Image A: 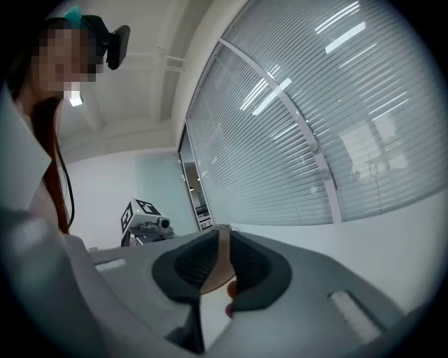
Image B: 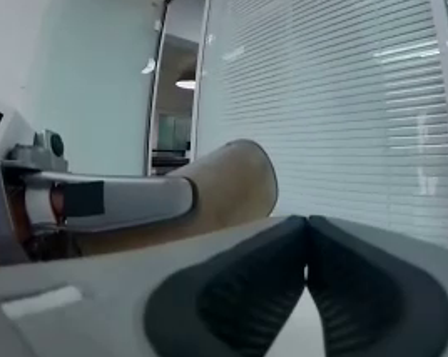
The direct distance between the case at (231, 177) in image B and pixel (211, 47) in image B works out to 4.1 ft.
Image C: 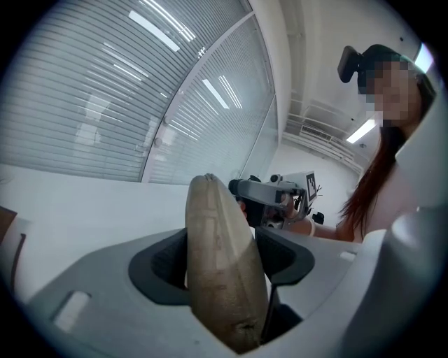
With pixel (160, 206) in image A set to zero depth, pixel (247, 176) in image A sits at -3.9 ft.
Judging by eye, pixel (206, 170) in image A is 3.8 ft from the camera.
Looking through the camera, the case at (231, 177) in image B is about 0.7 ft away.
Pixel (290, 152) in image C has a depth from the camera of 10.7 ft.
